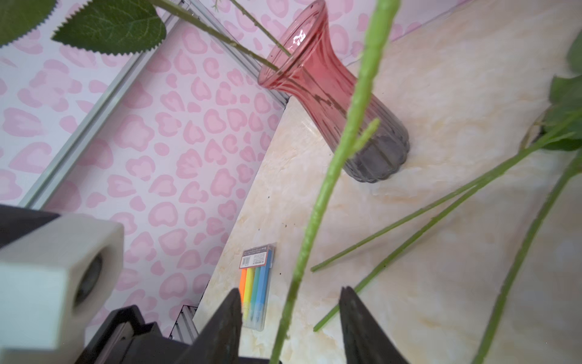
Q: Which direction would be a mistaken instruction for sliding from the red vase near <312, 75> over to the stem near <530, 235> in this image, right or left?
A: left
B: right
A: A
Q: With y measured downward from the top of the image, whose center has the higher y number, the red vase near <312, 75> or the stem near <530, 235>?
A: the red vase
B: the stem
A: B
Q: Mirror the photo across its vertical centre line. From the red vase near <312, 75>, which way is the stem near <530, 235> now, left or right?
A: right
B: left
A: B
